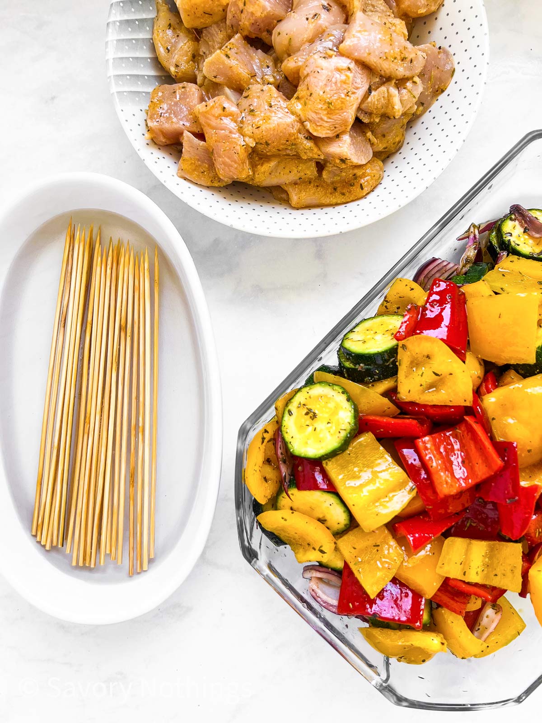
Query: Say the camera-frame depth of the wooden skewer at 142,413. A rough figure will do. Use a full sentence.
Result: Measured from the camera, the wooden skewer at 142,413 is 523mm away.
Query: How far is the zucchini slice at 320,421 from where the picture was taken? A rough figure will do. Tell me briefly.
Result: The depth at the zucchini slice at 320,421 is 429mm.
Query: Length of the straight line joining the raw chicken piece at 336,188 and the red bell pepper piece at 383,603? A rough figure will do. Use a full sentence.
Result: Measured point to point, the raw chicken piece at 336,188 and the red bell pepper piece at 383,603 are 243mm apart.
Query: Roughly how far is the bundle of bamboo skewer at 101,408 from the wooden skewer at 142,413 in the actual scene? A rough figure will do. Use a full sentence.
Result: As the crow flies, the bundle of bamboo skewer at 101,408 to the wooden skewer at 142,413 is 26mm.
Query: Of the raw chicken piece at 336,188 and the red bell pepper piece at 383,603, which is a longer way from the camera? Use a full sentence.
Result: From the camera's viewpoint, the farther of the raw chicken piece at 336,188 and the red bell pepper piece at 383,603 is the raw chicken piece.
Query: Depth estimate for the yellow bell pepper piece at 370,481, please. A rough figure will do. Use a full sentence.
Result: The depth at the yellow bell pepper piece at 370,481 is 417mm.
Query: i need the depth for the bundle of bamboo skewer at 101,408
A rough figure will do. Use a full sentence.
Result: The distance between the lens and the bundle of bamboo skewer at 101,408 is 524mm.
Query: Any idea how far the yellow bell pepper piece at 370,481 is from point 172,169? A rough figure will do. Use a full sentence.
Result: The actual distance between the yellow bell pepper piece at 370,481 and point 172,169 is close to 227mm.
